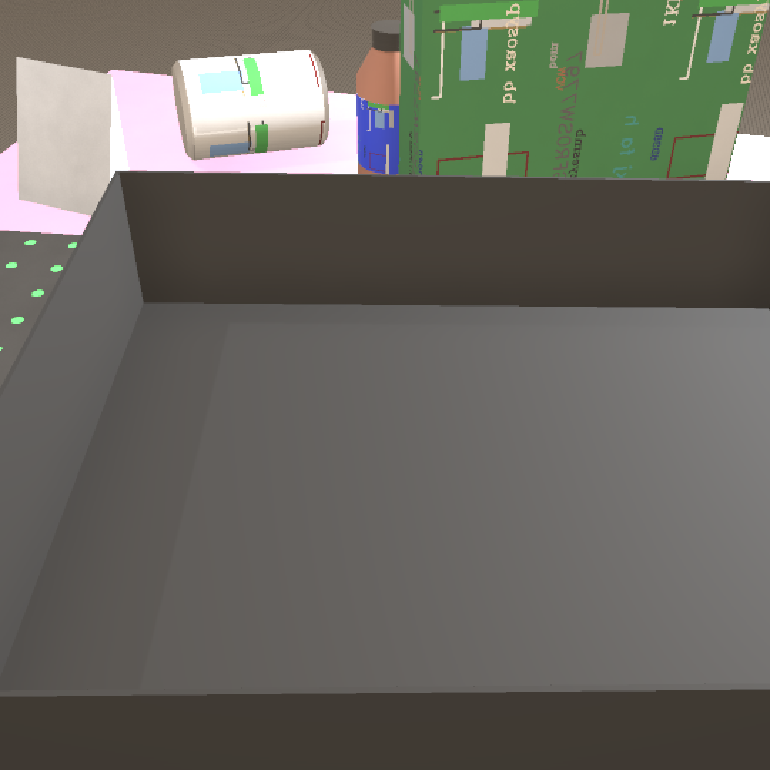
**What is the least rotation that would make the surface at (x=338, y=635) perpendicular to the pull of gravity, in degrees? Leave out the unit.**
0

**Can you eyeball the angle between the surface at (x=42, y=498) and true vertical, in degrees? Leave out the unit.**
0

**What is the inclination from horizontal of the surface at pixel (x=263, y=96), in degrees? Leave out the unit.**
60

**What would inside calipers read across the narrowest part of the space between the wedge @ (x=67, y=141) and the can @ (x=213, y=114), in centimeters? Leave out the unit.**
5.7

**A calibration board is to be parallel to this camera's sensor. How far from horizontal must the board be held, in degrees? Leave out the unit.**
52

